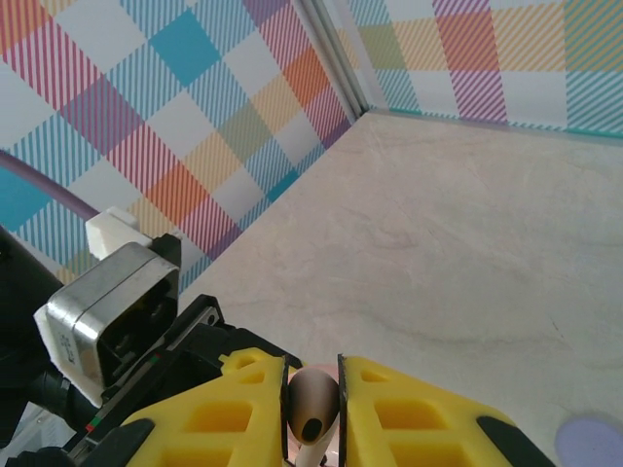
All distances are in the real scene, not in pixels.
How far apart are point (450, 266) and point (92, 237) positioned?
0.41 m

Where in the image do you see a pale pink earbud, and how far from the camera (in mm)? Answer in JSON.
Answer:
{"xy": [312, 399], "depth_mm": 83}

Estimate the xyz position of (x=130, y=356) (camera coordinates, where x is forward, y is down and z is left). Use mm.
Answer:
(148, 48, 69)

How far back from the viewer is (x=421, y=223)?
0.54m

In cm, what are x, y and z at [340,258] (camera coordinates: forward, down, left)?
(56.6, 3.5, -4.9)

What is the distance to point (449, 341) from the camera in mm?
409

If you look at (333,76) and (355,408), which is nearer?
(355,408)

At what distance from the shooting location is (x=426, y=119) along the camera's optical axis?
0.71m

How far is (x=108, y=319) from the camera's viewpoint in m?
0.12

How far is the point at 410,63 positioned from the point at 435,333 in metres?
0.47

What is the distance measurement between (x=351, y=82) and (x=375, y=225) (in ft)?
1.27

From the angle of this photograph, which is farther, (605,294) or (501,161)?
(501,161)

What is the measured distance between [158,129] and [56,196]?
50.9 cm

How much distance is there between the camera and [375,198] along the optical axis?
2.019ft

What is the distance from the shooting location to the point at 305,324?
517mm

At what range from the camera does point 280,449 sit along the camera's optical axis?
68 mm

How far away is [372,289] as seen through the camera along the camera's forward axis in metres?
0.50

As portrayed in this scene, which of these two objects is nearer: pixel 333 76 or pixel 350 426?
pixel 350 426
